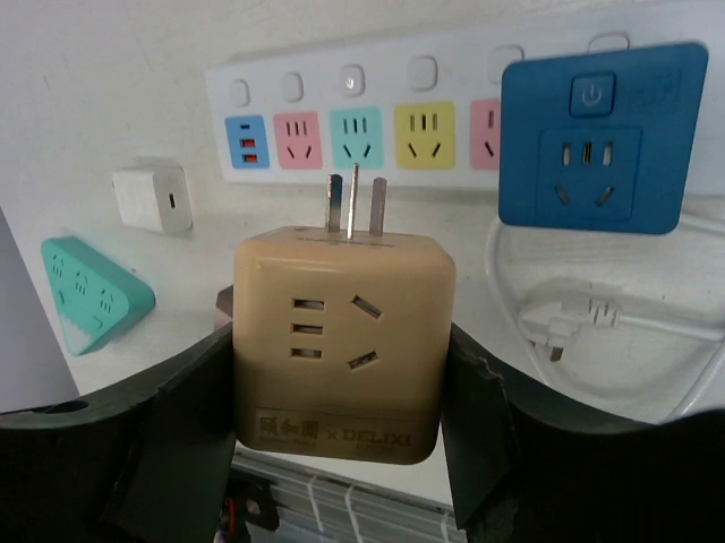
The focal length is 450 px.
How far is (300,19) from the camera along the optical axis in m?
0.279

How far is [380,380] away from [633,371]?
209mm

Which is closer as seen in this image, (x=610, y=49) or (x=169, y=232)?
(x=610, y=49)

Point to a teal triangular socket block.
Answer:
[85,289]

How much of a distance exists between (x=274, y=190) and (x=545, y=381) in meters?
0.234

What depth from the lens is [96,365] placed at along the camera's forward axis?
60.0 cm

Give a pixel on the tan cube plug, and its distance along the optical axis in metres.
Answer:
(344,339), 0.110 metres

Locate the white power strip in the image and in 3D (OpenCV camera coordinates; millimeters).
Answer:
(452, 67), at (44, -104, 217)

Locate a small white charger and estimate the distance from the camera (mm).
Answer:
(154, 198), 363 mm

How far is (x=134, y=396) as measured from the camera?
3.18 inches

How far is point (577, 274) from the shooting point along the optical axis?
0.250 metres

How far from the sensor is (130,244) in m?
0.459

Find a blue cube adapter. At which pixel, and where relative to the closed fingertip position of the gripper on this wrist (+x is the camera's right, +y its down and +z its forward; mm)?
(589,143), offset (83, -62, -1)

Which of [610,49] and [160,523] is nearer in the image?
[160,523]

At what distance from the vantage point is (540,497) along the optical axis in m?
0.064

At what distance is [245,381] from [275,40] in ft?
0.849

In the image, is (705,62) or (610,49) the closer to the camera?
(705,62)

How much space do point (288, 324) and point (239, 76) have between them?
8.99 inches

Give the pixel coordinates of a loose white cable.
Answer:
[666,326]

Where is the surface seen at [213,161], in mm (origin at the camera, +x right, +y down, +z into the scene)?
(-122, -95, 360)

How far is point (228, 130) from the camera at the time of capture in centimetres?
30.1

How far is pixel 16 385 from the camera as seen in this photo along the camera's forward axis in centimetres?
64.0

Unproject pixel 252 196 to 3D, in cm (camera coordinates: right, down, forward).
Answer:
(-8.8, -6.5, 35.2)
